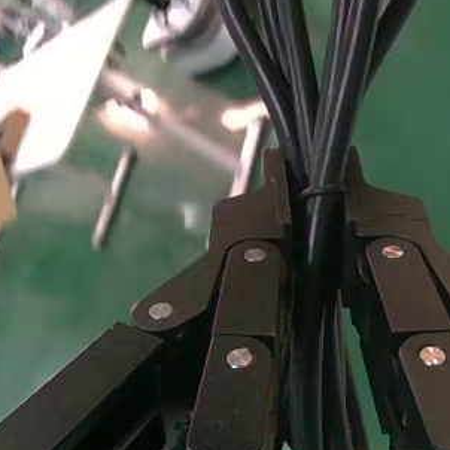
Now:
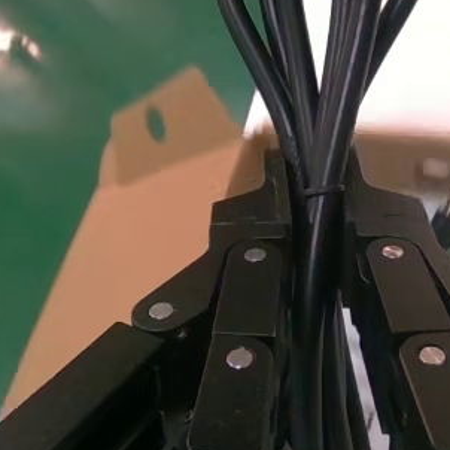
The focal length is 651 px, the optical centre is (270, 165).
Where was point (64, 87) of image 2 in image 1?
[375, 142]
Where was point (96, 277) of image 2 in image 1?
out of view
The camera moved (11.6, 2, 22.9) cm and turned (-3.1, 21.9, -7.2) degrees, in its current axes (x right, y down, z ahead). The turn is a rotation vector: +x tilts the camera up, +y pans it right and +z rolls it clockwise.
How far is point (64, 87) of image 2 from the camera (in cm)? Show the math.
Same point in image 1: (375, 142)
Lens distortion: small
Without the rotation = (375, 142) rotated by (3.1, -21.9, 7.2) degrees = (128, 103)
Disparity in x = 128 − 64 = 64 px
Pixels from centre = 128 − 270 = -142 px
Depth = (focal length × move right − pixels from centre × move ahead) ÷ disparity = (651 × 11.6 − (-142) × 22.9) ÷ 64 = (7551.6 − (-3251.8)) ÷ 64 = 10803.4 ÷ 64 = 168.8 cm
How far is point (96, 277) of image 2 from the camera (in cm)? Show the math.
Same point in image 1: out of view, so can't triangulate
Depth ≈ 43.5 cm
